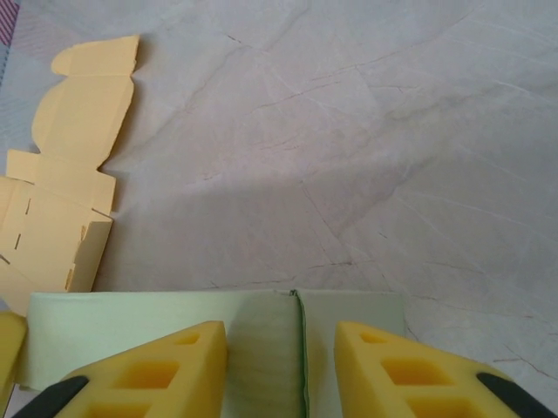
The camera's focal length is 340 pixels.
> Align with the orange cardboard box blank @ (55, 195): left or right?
Easy: left.
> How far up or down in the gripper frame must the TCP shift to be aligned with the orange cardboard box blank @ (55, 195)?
Shift 82 mm down.
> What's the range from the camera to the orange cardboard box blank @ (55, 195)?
About 383 mm.
